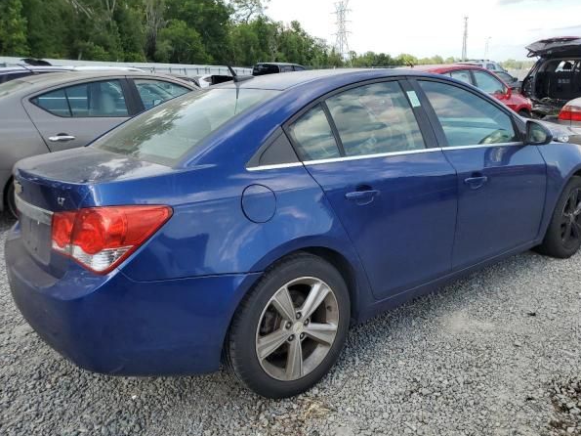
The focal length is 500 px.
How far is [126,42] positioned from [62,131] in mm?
58527

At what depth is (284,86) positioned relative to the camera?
2.71 m

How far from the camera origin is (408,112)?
2.97 m

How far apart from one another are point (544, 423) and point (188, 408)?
164 centimetres

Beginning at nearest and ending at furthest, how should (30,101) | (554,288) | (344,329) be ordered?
(344,329) → (554,288) → (30,101)

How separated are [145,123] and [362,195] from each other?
1.36 m

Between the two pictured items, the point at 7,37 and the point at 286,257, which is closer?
the point at 286,257

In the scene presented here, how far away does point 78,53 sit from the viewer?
52172 mm

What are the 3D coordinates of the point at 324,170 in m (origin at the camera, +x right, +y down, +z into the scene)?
(0.17, -0.23, 2.45)

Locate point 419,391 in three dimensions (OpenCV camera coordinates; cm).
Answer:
(64, 86, 248)

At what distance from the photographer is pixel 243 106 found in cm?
258

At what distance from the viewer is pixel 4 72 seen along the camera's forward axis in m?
7.02

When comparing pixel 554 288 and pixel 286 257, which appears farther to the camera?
pixel 554 288

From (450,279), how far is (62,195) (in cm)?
227

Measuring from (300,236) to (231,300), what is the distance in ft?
1.38

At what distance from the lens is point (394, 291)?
2797 millimetres

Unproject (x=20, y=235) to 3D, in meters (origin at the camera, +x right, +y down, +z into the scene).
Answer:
(-1.33, 0.08, 2.49)

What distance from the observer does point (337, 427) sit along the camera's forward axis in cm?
225

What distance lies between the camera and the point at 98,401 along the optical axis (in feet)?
8.09

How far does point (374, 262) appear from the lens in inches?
103

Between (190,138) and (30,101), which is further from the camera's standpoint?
(30,101)

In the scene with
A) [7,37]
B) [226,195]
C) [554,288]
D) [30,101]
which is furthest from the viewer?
[7,37]

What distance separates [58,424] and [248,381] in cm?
90
